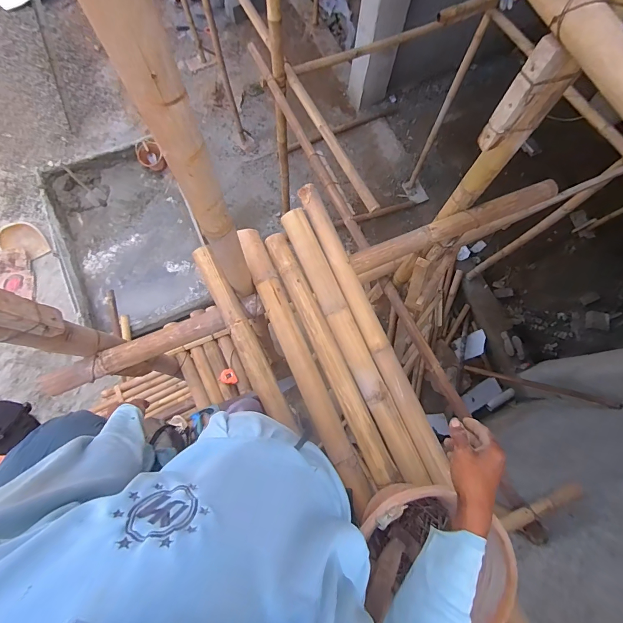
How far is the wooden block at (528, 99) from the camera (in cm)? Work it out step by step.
Endpoints: (559, 42), (482, 150)
True span ≈ 24.9 cm
Span in pixels = sqrt((559 - 482)^2 + (150 - 42)^2) = 133 px
Focal length ≈ 350 px
Depth = focal length * true span / span in pixels = 350 * 24.9 / 133 = 65.5 cm
